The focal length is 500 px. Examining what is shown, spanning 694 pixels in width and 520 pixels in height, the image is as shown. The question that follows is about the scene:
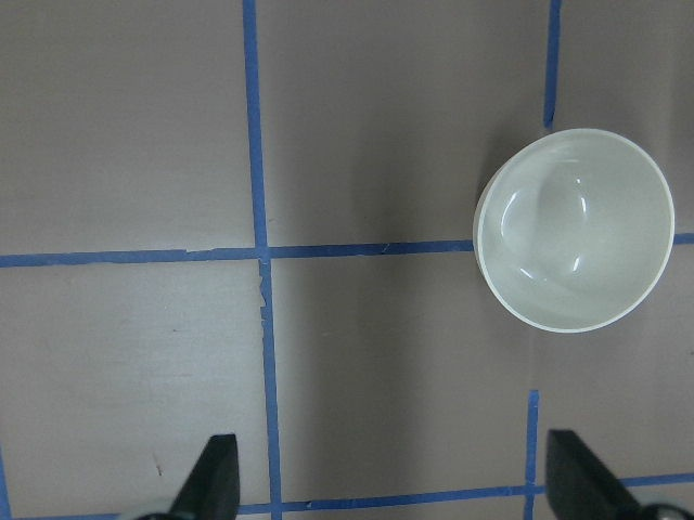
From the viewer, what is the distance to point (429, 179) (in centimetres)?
42.5

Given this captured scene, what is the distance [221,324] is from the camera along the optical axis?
17.05 inches

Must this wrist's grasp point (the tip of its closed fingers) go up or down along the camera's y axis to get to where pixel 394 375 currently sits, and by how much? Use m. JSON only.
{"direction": "down", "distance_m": 0.045}

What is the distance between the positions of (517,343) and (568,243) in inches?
3.95

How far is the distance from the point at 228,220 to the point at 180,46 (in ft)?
0.459

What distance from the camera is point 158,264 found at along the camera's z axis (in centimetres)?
42.0

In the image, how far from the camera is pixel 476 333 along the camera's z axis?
45.2 centimetres

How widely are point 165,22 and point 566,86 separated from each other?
12.88 inches

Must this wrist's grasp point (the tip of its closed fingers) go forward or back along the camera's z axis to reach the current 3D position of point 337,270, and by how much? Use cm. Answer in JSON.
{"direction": "forward", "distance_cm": 27.2}

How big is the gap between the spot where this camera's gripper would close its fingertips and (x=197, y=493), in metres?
0.066

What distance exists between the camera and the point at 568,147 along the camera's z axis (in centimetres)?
38.5

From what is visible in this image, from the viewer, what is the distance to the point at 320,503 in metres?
0.469

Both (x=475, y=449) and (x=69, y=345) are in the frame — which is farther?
(x=475, y=449)

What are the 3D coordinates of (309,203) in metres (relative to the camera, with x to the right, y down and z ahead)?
(-0.034, -0.049, 0.420)

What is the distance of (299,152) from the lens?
0.413m

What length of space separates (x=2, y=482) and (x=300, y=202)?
0.365 metres

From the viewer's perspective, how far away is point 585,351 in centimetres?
46.2

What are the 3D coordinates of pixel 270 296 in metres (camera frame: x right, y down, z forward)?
(-0.068, 0.029, 0.432)

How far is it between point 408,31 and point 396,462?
37.6cm

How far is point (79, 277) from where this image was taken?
1.370ft

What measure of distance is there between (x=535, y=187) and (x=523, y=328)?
12.6 cm

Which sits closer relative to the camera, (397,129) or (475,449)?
(397,129)

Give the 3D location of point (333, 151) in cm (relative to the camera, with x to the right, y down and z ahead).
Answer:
(-1.4, -9.2, 41.4)

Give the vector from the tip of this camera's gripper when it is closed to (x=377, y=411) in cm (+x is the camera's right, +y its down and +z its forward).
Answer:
(1.3, 7.8, 29.7)
